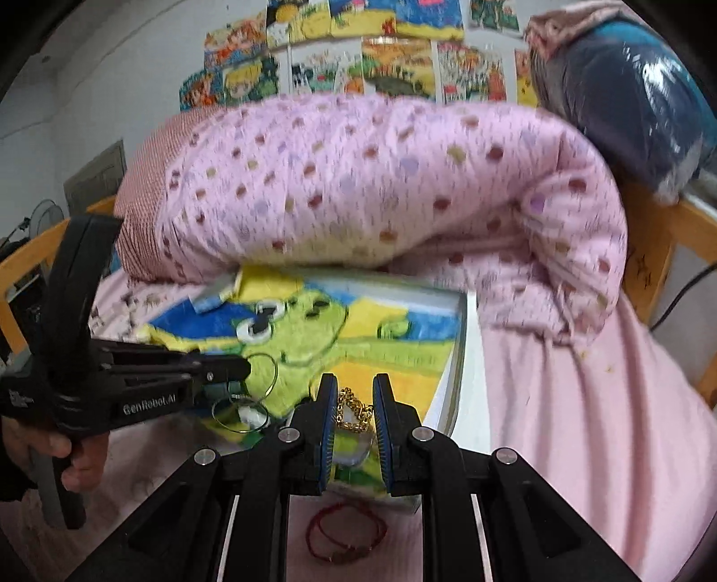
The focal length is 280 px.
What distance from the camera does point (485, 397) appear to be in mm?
223

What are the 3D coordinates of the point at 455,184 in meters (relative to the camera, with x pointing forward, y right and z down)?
(0.238, 0.100, -0.126)

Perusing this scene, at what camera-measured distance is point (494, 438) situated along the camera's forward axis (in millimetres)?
185

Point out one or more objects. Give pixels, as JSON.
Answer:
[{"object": "red bracelet", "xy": [345, 533]}, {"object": "gold chain", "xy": [354, 414]}, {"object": "silver hoop", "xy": [275, 374]}]

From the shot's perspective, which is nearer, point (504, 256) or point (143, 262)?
point (504, 256)

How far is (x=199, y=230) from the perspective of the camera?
34.4 centimetres

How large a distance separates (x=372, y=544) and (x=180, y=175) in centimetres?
53.1

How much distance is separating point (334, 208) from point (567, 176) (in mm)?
258

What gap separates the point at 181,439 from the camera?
0.676 ft

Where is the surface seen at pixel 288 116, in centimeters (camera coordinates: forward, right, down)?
(35.0, -10.4, -31.3)

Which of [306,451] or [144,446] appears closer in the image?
[306,451]

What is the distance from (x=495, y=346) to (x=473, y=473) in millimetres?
243

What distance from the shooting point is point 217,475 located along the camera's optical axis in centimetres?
6.0

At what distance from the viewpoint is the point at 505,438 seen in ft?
0.60

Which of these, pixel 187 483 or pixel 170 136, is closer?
pixel 187 483

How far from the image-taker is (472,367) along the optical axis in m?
0.25

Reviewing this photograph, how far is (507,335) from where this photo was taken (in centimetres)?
28.3

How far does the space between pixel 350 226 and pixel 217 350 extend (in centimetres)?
21.9
